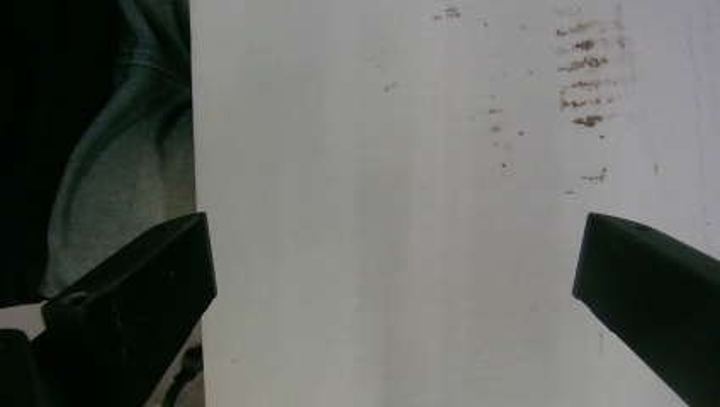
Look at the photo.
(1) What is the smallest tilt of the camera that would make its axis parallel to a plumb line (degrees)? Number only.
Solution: 3
